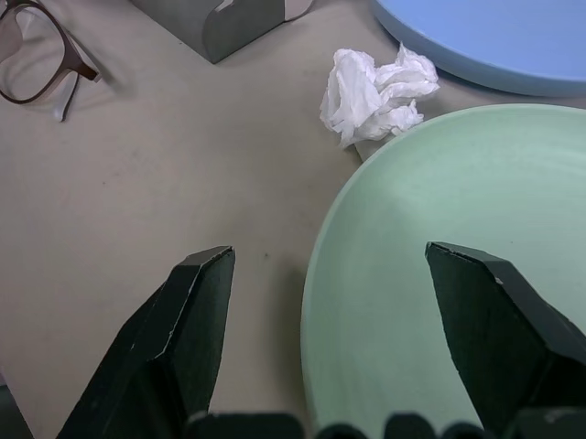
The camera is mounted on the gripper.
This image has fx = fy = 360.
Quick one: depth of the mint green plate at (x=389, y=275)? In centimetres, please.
12.9 cm
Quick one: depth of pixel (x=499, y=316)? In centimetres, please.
7.1 cm
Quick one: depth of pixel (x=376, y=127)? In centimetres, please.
14.6 cm
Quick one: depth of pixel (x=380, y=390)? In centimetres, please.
11.0 cm
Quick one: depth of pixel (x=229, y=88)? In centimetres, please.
17.7 cm
